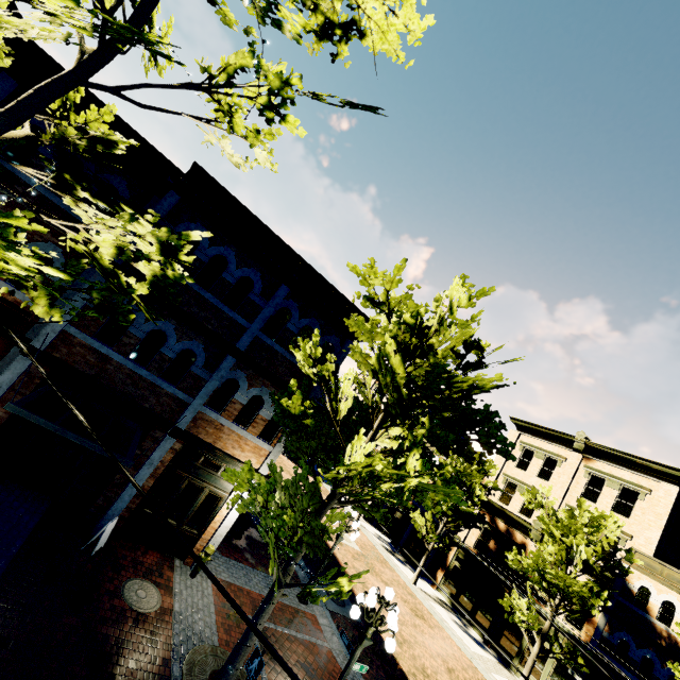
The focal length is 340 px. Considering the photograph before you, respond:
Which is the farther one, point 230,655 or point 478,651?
point 478,651

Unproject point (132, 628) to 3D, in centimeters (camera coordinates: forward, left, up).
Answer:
(741, 453, -629)

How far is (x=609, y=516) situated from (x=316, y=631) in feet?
51.1

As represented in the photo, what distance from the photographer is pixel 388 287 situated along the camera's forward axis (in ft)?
22.9

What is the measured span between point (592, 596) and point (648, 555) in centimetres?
520

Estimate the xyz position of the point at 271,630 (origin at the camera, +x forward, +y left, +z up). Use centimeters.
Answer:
(1016, 205, -869)

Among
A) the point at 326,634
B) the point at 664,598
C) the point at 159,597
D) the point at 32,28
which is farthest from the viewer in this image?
the point at 664,598

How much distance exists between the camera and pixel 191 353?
1030 cm

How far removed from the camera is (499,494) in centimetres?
2691

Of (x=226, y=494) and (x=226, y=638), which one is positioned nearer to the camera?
(x=226, y=638)

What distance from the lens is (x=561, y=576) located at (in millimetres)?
16531

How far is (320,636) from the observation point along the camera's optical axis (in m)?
11.4

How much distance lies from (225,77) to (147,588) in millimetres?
11669

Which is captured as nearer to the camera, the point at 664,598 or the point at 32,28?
the point at 32,28

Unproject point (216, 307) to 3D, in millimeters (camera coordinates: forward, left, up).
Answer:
(10250, 3732, 977)

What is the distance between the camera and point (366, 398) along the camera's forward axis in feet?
28.3

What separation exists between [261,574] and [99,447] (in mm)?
8735

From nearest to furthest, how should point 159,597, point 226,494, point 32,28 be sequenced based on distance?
point 32,28
point 159,597
point 226,494

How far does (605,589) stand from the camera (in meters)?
16.5

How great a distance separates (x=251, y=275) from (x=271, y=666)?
10733 millimetres

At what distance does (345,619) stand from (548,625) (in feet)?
37.7

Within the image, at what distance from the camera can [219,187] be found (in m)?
9.71

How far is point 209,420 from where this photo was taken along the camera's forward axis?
1038 centimetres
